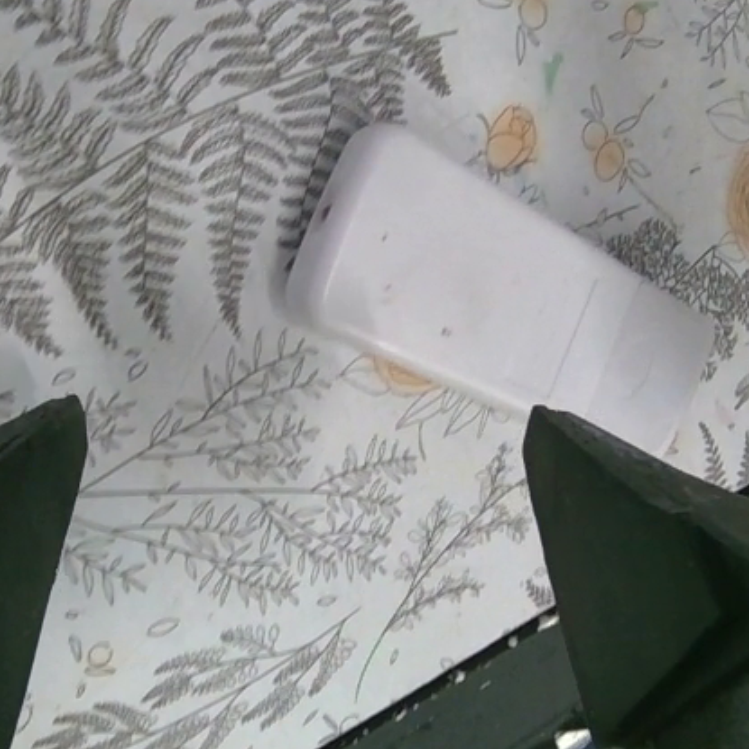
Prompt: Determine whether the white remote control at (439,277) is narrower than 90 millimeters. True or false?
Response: True.

